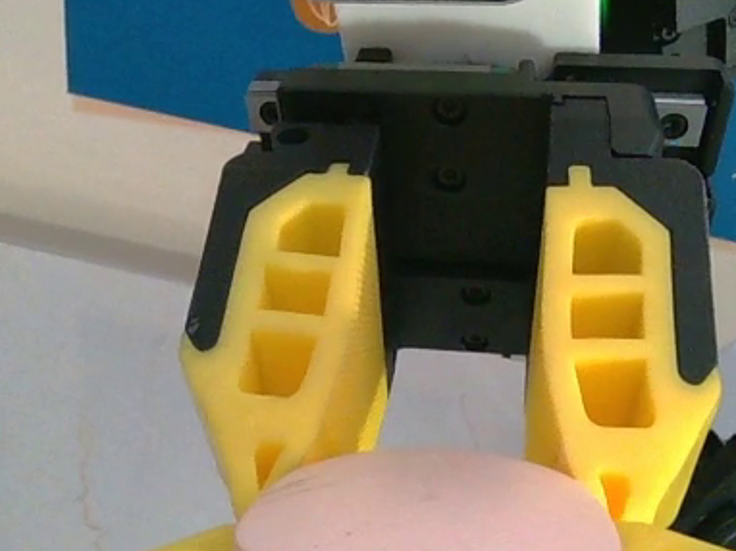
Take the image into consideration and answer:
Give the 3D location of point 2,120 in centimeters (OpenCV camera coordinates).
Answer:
(-34.6, -14.7, 74.2)

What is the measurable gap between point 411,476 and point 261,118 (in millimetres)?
94

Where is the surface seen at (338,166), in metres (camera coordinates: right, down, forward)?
(-0.005, -0.019, 0.130)

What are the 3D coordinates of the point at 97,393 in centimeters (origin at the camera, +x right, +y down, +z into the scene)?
(-19.6, 8.6, 56.3)

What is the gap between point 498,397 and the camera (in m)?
0.627

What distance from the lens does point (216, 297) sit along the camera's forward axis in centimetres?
11.9

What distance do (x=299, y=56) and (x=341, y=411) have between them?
588mm

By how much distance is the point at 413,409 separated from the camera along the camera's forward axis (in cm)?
59.8

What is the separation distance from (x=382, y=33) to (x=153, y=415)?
0.454m

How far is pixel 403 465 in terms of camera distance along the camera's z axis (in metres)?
0.087

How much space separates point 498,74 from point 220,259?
6.1 cm

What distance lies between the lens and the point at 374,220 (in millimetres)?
139

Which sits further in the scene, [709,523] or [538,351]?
[709,523]

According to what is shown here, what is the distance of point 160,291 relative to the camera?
686mm

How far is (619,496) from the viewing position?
0.098m

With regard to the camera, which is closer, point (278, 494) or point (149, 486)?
point (278, 494)

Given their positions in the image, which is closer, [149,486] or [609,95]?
[609,95]

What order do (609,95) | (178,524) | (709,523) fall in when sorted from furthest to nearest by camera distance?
(178,524) → (709,523) → (609,95)

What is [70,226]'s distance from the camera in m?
0.785

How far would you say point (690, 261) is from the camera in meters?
0.111

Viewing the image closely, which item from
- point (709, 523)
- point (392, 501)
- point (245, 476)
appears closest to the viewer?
point (392, 501)

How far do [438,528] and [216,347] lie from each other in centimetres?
5.4
